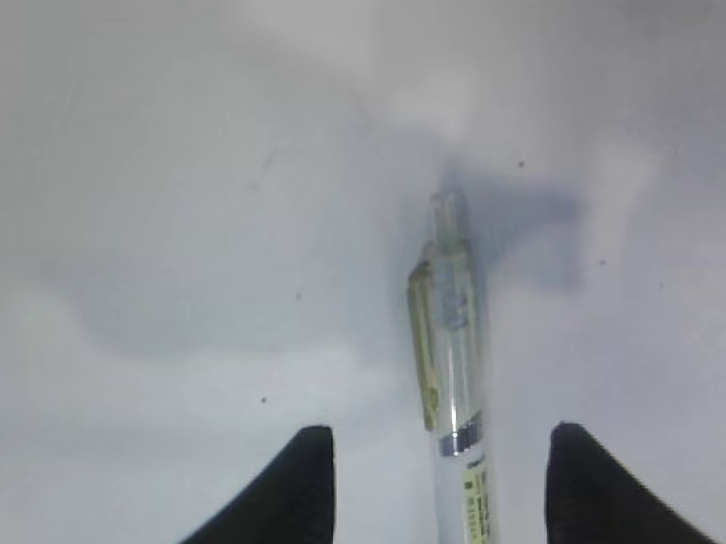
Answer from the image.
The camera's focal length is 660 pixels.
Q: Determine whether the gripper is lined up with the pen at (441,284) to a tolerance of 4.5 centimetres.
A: Yes
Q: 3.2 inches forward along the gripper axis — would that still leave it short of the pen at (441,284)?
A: No
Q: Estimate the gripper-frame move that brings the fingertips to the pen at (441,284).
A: 0.1 centimetres right, 2.4 centimetres up and 3.6 centimetres forward
